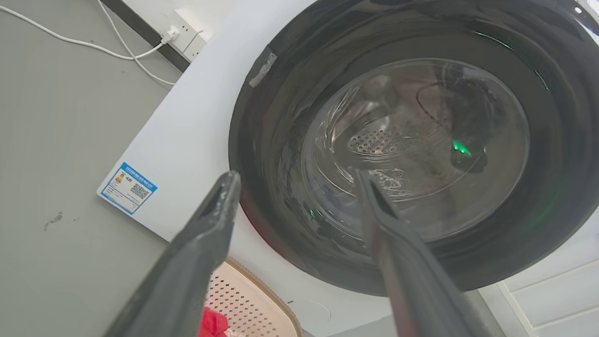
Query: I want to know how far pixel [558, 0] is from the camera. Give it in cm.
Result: 27.0
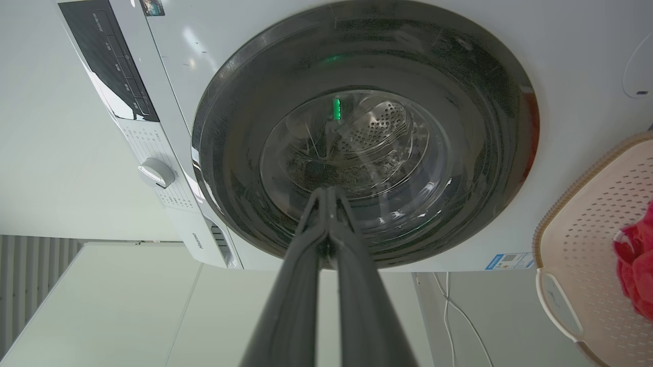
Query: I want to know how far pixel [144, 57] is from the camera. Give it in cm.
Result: 31.7
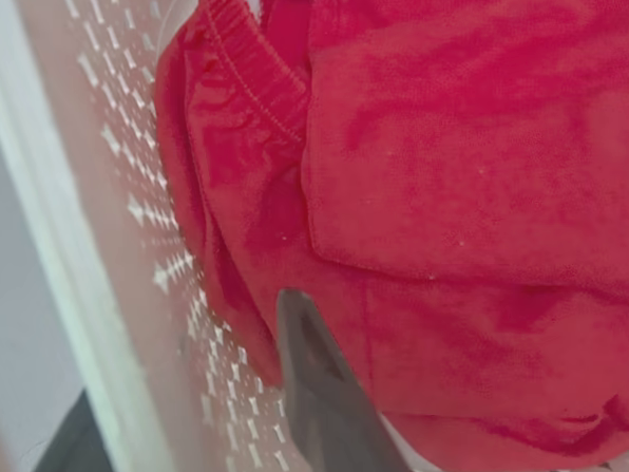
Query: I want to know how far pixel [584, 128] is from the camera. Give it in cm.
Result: 20.4
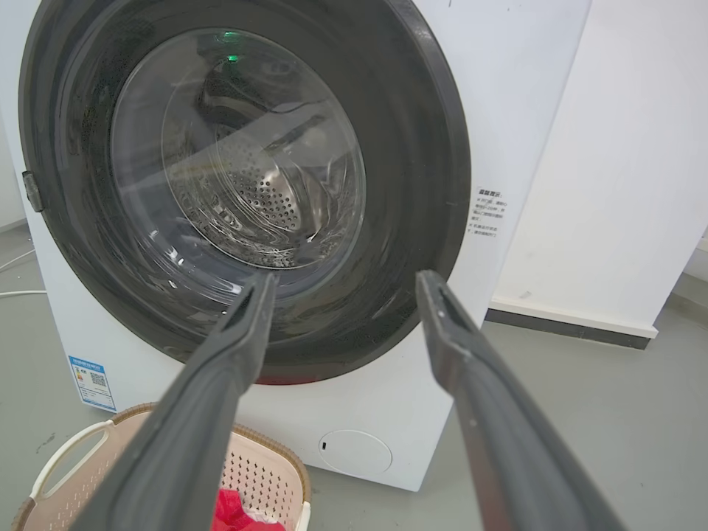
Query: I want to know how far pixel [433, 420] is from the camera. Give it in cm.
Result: 52.0
